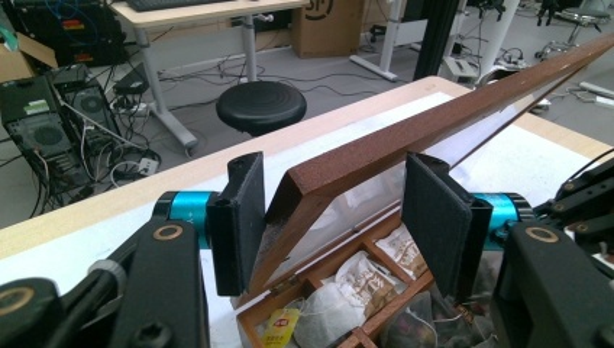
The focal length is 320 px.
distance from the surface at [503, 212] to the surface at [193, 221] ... 78 mm
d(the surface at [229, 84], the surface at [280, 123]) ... 1336 mm
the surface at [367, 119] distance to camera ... 563 mm
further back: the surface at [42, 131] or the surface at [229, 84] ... the surface at [229, 84]
